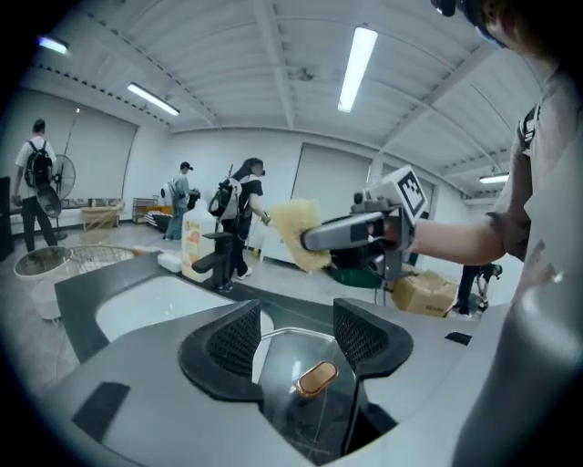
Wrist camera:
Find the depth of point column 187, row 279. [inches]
15.2 inches
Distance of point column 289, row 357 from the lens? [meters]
0.234 meters
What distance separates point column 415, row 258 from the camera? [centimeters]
293.9 centimeters
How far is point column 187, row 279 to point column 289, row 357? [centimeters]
40.2 centimeters
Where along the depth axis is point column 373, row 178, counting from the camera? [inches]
108.9 inches
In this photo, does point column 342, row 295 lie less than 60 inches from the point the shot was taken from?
no
